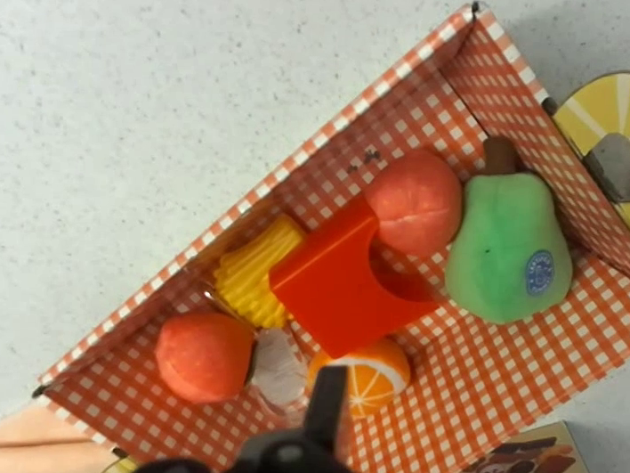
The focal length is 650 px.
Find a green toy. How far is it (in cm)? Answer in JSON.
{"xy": [511, 262], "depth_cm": 32.6}
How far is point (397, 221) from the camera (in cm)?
32.4
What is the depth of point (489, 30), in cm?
24.8
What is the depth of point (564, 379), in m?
0.333
